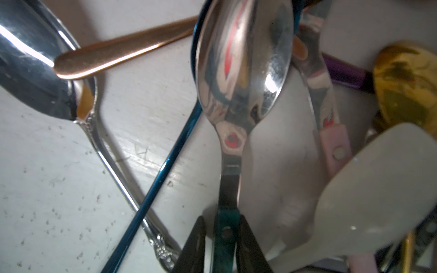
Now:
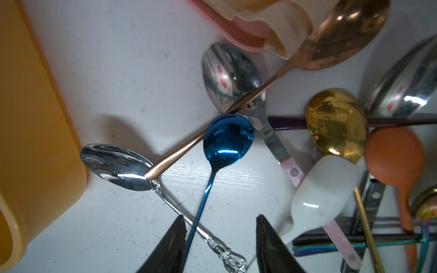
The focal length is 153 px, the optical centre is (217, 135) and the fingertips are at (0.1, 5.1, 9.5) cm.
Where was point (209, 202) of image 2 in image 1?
[171, 173]
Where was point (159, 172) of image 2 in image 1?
[90, 70]
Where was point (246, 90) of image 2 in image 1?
out of view
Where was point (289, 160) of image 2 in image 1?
[339, 127]
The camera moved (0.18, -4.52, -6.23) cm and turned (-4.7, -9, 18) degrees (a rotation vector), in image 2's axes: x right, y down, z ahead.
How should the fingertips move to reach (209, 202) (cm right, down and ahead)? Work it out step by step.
Same point in image 1: (171, 173)
Lens distortion: small, but non-square pixels can throw off triangulation
Depth ≈ 15.6 cm
Right of the camera ≈ -0.8 cm
Down from the camera ≈ 6.3 cm
From the fingertips = (right, down, depth) - fingertips = (-0.8, 6.3, 15.6) - (0.1, 5.1, 9.5) = (-0.9, 1.2, 6.1) cm
Would closing now pinch that exact spot? no
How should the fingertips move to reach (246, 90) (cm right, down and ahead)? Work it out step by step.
Same point in image 1: out of view, so can't triangulate
Depth ≈ 10.6 cm
Right of the camera ≈ 2.0 cm
Down from the camera ≈ -2.9 cm
From the fingertips = (right, down, depth) - fingertips = (2.0, -2.9, 10.6) - (0.1, 5.1, 9.5) = (1.9, -8.0, 1.1) cm
Would closing now pinch that exact spot? no
